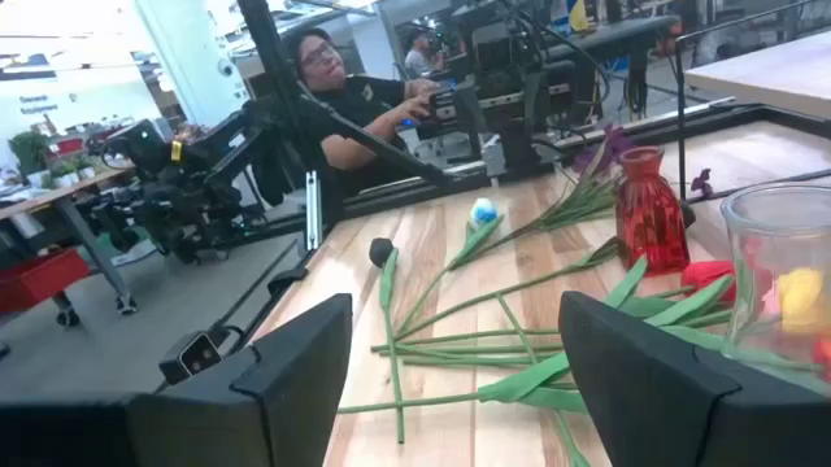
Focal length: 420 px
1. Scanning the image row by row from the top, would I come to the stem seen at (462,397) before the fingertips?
No.
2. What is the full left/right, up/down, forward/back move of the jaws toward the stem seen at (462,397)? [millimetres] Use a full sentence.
From the current fingertip position, the stem seen at (462,397) is reached by moving 24 mm to the right, 169 mm down and 158 mm forward.
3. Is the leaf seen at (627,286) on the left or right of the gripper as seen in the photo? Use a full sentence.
To bring the tool in line with the leaf seen at (627,286), nudge it right.
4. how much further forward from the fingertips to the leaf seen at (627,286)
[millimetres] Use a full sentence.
Along the tool axis, the leaf seen at (627,286) sits beyond the tool tip by 215 mm.
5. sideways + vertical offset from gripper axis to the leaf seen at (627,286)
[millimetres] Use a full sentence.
The alignment correction needed for the leaf seen at (627,286) in gripper coordinates is 163 mm to the right and 105 mm down.
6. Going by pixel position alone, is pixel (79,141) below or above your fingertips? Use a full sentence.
Pixel (79,141) appears above the fingertips in the image.
